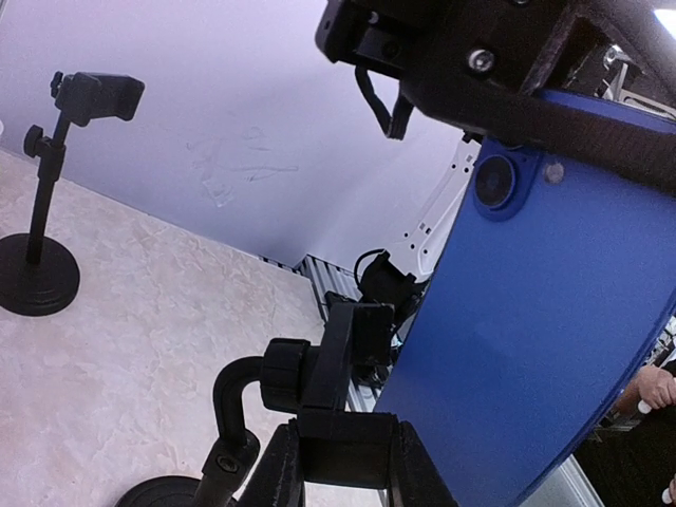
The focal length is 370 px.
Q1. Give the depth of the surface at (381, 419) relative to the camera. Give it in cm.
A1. Roughly 8.3 centimeters

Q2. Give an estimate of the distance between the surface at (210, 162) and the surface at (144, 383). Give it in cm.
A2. Roughly 40.3 centimeters

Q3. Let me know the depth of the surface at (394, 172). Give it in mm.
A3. Roughly 684 millimeters

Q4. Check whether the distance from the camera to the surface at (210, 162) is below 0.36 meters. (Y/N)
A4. N

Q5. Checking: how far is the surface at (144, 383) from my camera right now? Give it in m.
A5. Roughly 0.298 meters

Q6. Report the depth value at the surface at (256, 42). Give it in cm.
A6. Roughly 50.1 centimeters

